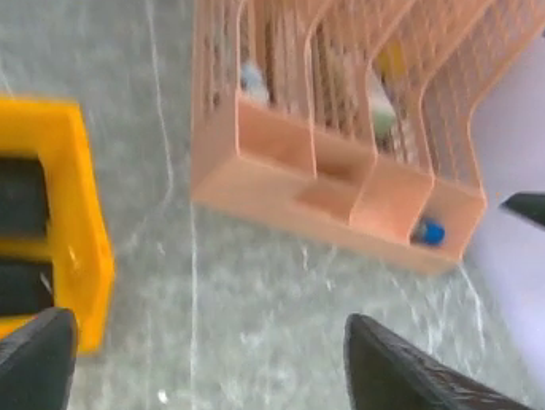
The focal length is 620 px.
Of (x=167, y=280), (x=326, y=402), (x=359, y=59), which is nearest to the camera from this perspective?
(x=167, y=280)

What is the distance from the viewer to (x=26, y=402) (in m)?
0.128

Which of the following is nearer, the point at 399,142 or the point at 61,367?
the point at 61,367

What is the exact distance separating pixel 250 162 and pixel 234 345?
15.9 centimetres

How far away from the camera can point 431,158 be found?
78.6 centimetres

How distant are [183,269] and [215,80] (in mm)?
199

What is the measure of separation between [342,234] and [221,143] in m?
0.174

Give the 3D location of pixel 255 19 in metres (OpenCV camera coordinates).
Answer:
(-0.022, -0.214, 0.739)

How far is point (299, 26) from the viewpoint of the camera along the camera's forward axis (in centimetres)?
69.9

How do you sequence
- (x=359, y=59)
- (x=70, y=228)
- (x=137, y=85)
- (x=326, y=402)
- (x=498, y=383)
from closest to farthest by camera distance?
(x=498, y=383), (x=70, y=228), (x=326, y=402), (x=137, y=85), (x=359, y=59)

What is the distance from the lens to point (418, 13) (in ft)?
2.563

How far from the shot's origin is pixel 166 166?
587mm

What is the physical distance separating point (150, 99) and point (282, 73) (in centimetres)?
15.0

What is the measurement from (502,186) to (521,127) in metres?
0.077

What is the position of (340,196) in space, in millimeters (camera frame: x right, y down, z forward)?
(67, -8, 630)

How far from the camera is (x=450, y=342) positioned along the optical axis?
2.317ft

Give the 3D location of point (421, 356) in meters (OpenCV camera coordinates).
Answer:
(0.028, 0.029, 0.119)

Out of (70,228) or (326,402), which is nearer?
(70,228)

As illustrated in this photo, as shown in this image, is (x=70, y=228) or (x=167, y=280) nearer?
(x=70, y=228)

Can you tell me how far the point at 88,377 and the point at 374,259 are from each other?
0.357m

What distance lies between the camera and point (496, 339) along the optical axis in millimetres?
756

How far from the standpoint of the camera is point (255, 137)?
0.589 m

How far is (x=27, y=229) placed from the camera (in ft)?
1.463
